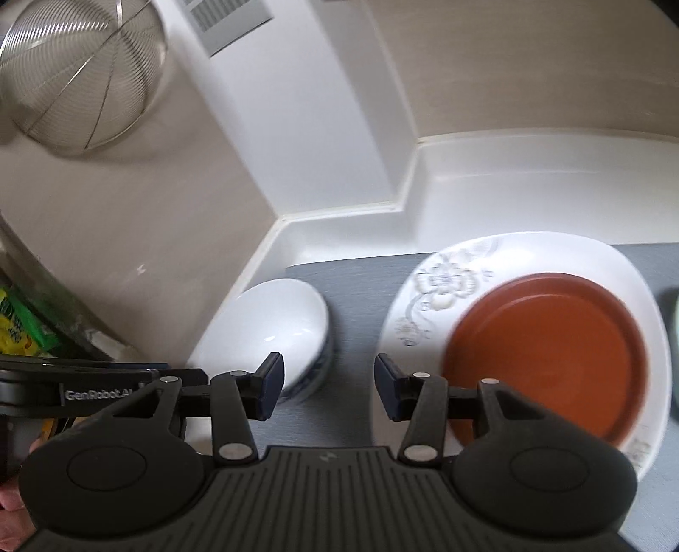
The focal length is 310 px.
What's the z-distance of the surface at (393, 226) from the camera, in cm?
Approximately 31.1 centimeters.

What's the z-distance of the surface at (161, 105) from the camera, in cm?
Approximately 21.7 centimeters.

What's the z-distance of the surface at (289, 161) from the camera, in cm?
Approximately 30.0 centimeters.

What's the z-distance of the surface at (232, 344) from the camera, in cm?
Approximately 26.9 centimeters.

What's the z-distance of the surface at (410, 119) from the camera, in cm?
Approximately 35.0 centimeters.

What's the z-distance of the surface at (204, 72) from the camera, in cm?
Approximately 23.4 centimeters.

